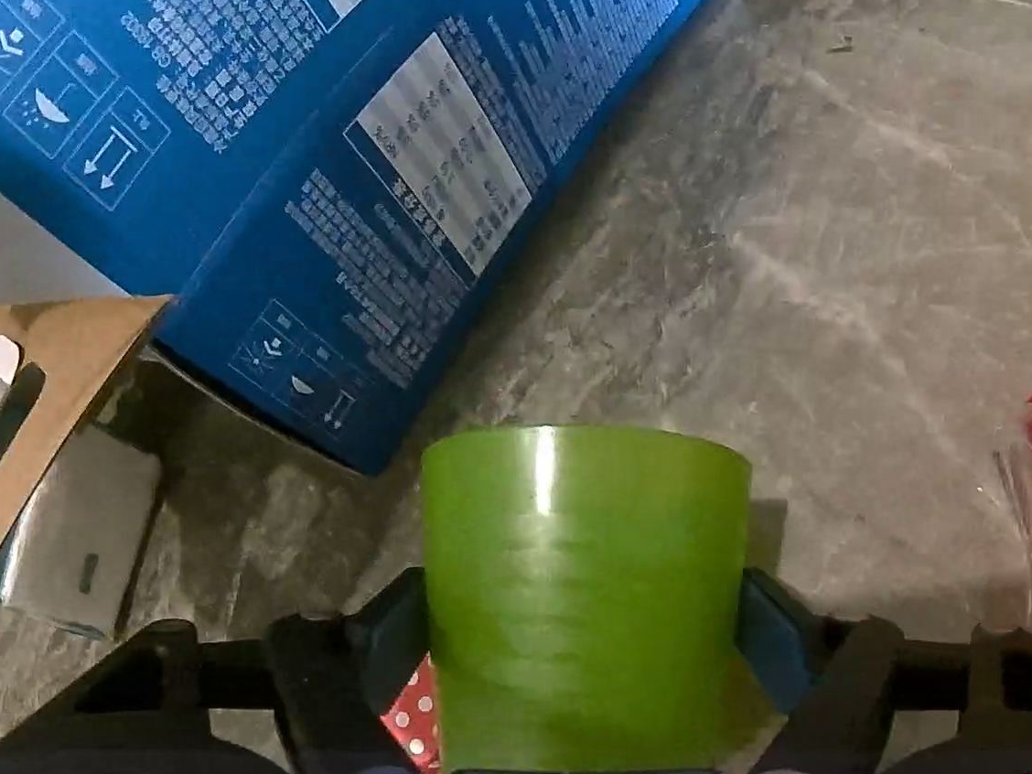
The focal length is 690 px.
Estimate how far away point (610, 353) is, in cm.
21.4
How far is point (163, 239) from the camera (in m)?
0.123
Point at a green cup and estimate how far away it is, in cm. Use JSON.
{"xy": [583, 584], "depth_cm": 11.7}
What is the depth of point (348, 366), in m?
0.192
